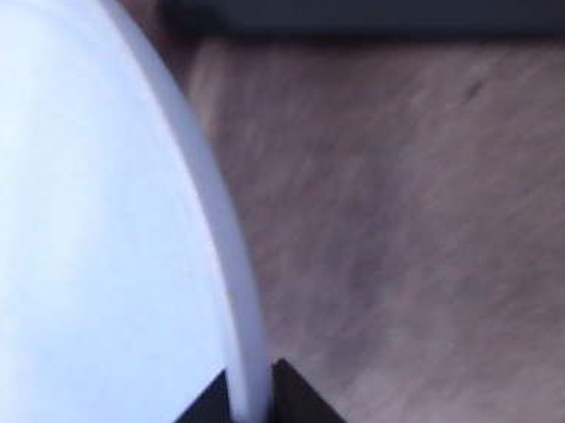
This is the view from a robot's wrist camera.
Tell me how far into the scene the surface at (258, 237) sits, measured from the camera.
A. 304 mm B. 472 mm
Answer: A.
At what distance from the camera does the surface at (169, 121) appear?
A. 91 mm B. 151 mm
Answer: A.
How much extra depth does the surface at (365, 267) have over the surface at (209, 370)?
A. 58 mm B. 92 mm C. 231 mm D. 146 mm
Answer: D.
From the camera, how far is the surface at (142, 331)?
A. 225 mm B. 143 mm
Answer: B.
